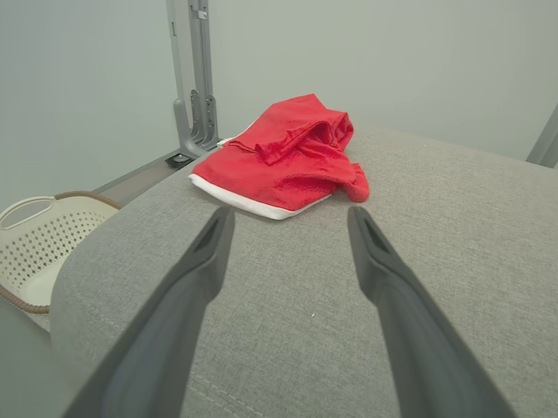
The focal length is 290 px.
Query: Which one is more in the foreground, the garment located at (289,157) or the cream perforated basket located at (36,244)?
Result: The garment
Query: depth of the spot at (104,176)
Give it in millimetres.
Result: 759 mm
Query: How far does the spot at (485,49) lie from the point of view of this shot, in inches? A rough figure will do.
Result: 24 in
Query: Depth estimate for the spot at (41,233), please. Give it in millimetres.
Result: 606 mm
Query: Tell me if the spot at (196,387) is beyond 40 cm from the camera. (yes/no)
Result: No
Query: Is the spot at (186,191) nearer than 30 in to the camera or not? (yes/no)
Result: Yes
